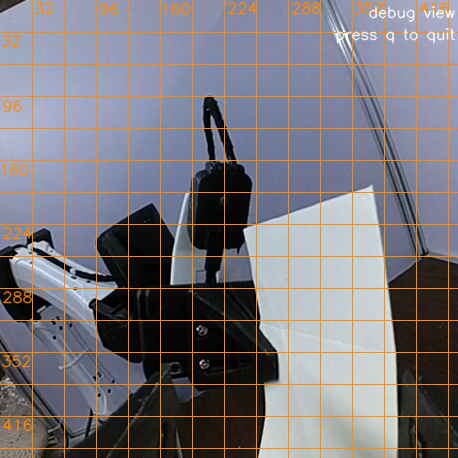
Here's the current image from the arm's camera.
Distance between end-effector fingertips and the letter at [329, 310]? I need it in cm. 3 cm.
